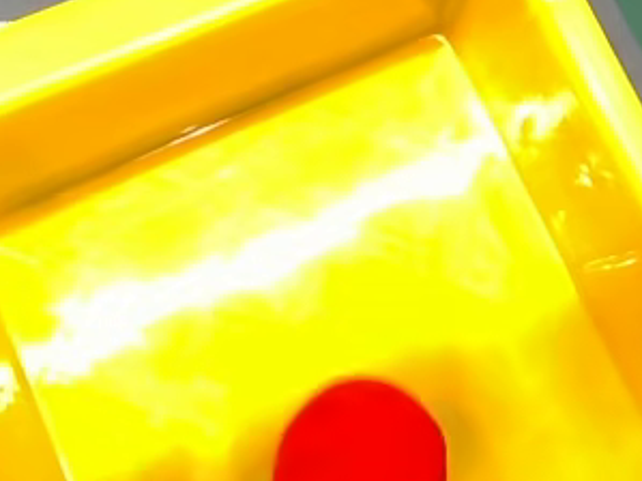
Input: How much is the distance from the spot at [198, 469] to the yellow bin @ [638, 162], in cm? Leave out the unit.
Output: 12.7
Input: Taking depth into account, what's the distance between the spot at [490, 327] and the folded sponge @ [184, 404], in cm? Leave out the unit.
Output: not in the image
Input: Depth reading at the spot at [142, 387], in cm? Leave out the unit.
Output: 19.5
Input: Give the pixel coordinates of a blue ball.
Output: not in the image
